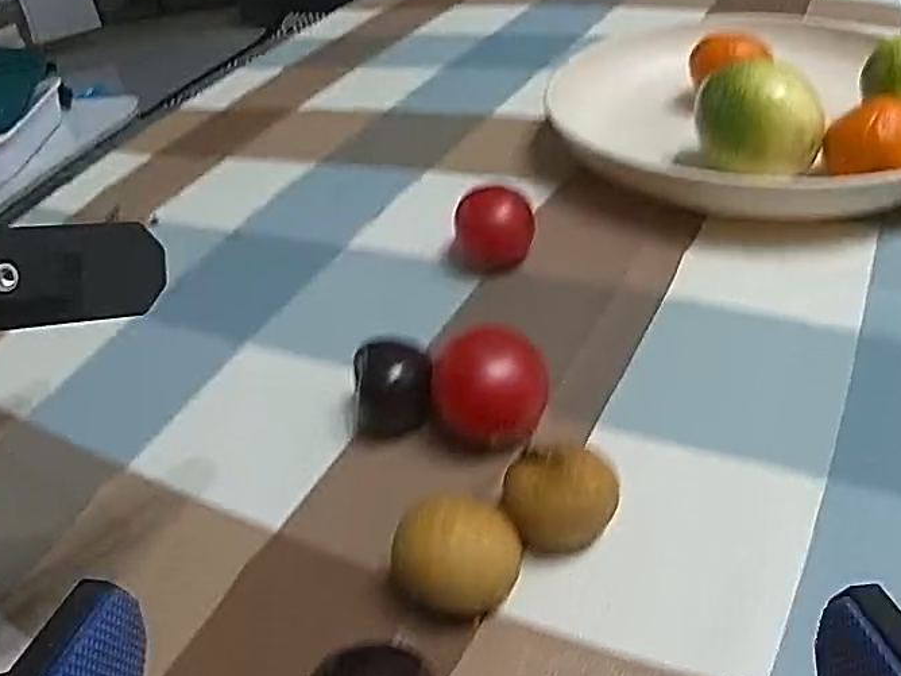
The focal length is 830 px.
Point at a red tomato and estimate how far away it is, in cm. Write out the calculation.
Location: (488, 370)
Opposite edges: (490, 325), (490, 447)
Size in pixels = 447 − 325 = 122 px
True size ≈ 3.2 cm
Depth = focal length × true size / size in pixels = 830 × 3.2 / 122 = 21.8 cm
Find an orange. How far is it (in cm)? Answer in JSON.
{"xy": [878, 138], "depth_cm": 26.9}
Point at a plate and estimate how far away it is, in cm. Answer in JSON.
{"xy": [615, 101], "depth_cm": 37.8}
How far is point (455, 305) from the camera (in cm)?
28.3
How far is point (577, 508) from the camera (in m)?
0.182
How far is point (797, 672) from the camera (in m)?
0.160
